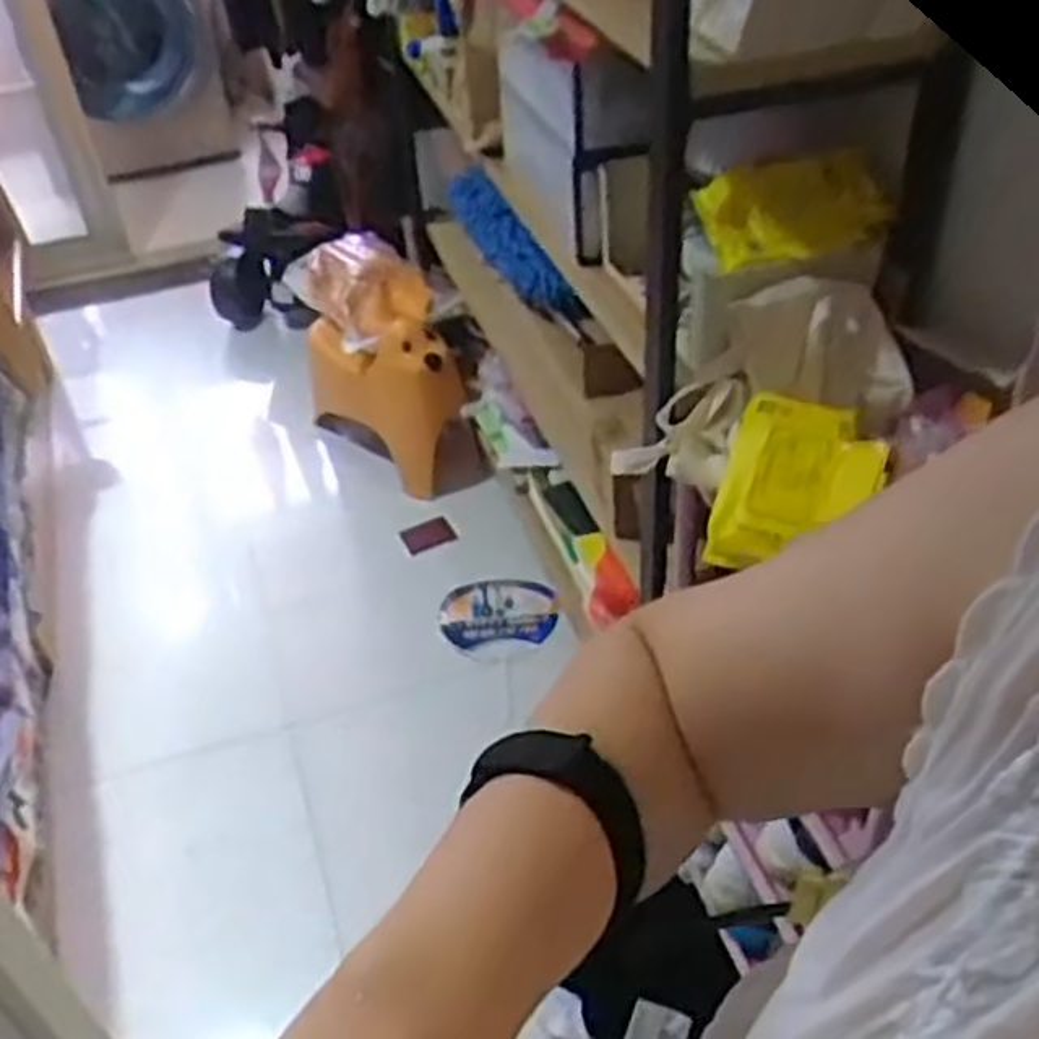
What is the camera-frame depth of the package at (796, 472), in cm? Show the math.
Opposite edges: (773, 393), (731, 571)
Real size across the line of sight: about 17.5 cm
Size in pixels = sqrt((773 - 731)^2 + (571 - 393)^2) = 183 px
Focal length: about 1100 px
Depth = focal length * real size / size in pixels = 1100 * 17.5 / 183 = 105.2 cm
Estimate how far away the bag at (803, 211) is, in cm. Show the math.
Opposite edges: (698, 224), (886, 193)
Real size across the line of sight: about 20.7 cm
Size in pixels = sqrt((886 - 698)^2 + (224 - 193)^2) = 191 px
Depth = focal length * real size / size in pixels = 1100 * 20.7 / 191 = 119.2 cm
